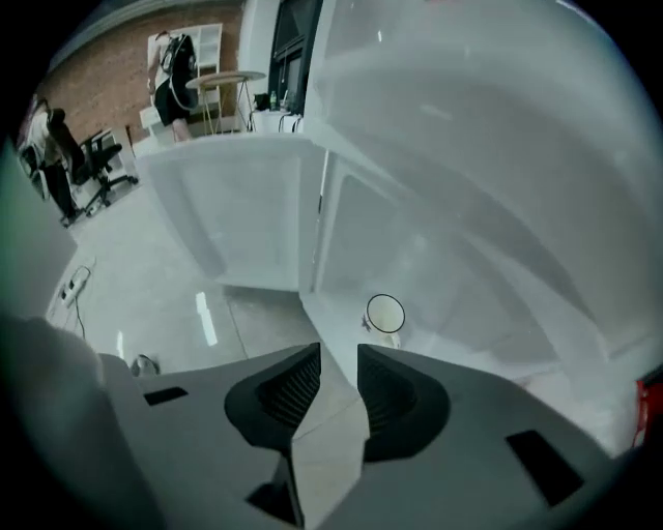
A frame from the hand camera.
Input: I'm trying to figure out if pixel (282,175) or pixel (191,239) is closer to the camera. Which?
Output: Looks like pixel (282,175).
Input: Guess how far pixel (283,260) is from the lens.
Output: Close to 32.5 cm.
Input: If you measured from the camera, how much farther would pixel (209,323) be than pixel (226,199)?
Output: Just about 12.3 cm.
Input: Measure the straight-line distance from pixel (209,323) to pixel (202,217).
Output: Best guess: 28.1 cm.
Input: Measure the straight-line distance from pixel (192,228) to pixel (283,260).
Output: Roughly 20.3 cm in a straight line.
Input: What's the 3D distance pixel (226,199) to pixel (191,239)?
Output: ~13.2 cm
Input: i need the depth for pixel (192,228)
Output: Approximately 24.4 cm.
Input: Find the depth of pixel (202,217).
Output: Maybe 24.5 cm.
